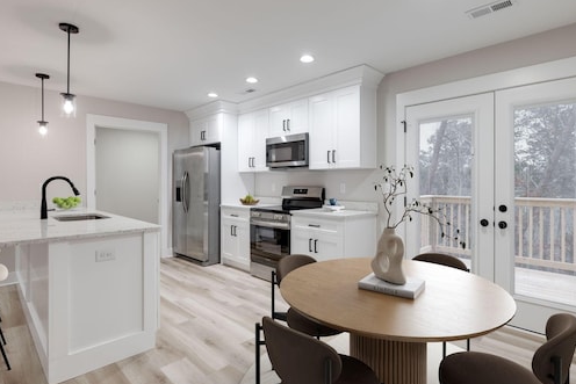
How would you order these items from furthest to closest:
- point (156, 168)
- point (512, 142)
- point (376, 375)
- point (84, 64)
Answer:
point (156, 168)
point (84, 64)
point (512, 142)
point (376, 375)

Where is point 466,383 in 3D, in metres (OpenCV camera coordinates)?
(0.72, 0.77, 1.30)

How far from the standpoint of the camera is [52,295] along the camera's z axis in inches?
85.6

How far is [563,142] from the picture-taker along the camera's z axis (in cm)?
247

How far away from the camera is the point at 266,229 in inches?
170

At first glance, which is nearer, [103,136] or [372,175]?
[372,175]

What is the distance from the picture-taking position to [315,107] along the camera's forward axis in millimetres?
4027

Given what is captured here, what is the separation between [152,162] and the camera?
700 centimetres

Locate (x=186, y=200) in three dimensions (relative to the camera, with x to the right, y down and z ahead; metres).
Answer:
(-1.59, 0.12, 5.35)

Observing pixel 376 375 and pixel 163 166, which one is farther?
pixel 163 166

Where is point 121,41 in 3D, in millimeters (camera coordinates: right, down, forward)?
(-1439, -1315, 2948)

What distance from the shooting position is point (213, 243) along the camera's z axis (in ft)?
16.7

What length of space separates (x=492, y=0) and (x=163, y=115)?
191 inches

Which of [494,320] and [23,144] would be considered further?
[23,144]

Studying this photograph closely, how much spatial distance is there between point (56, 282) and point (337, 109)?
117 inches

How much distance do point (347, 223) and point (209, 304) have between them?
64.3 inches

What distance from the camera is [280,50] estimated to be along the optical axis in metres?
3.05

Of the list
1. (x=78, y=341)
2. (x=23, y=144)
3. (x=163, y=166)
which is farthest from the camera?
(x=163, y=166)

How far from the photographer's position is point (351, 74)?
3.50m

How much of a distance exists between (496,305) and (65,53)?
400 centimetres

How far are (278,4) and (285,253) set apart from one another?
270 centimetres

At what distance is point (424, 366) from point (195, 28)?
280cm

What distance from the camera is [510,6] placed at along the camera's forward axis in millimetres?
2169
